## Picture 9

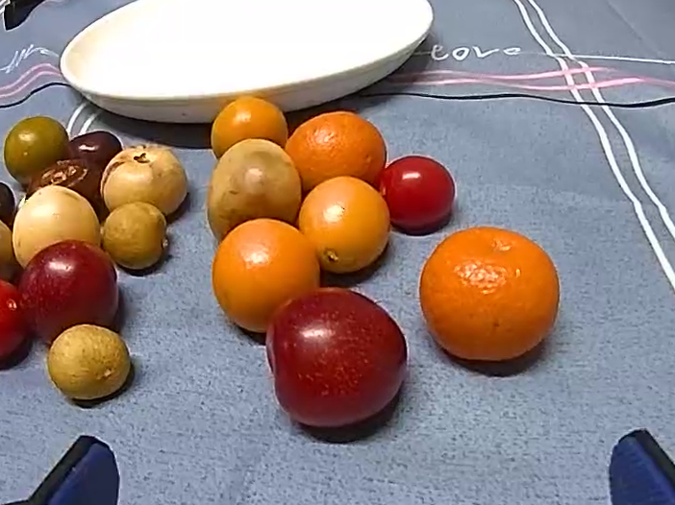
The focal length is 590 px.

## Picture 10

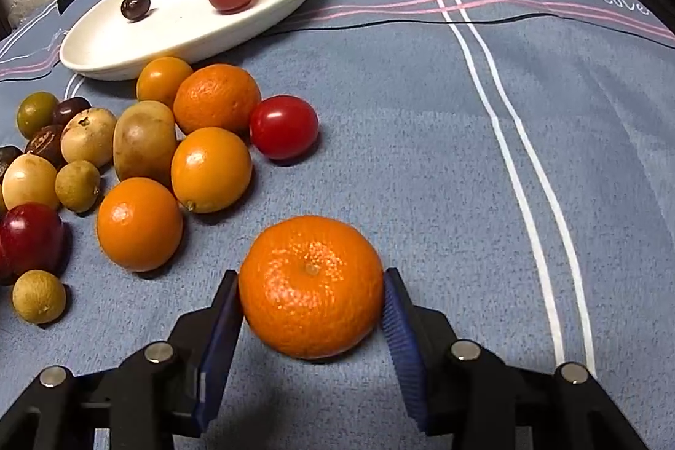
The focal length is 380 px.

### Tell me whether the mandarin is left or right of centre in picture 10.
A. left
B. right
A

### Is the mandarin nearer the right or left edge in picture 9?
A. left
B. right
B

